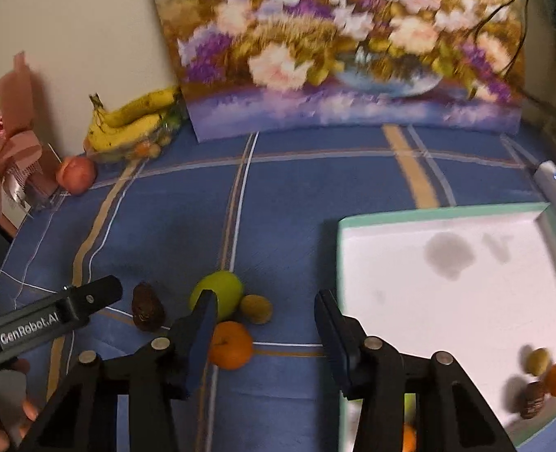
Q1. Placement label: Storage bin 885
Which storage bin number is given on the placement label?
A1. The placement label gives storage bin number 885.

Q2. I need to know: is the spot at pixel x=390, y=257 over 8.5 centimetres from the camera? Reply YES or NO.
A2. YES.

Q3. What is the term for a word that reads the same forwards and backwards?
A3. Such a word is called a palindrome.

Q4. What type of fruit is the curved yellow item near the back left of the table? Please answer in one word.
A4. Banana

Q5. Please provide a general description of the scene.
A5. A black gripper extends over a table covered with a dark blue patterned cloth, on which several pieces of fruit are resting. A white container with a green rim stands on the right and holds more items. Further fruit and a colourful floral design are visible in the background.

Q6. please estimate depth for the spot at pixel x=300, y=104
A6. Roughly 32.7 centimetres.

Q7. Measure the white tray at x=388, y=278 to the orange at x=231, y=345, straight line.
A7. Roughly 14.0 centimetres.

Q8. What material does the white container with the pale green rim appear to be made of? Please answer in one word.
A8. Plastic

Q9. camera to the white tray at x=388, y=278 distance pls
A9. Roughly 19.9 centimetres.

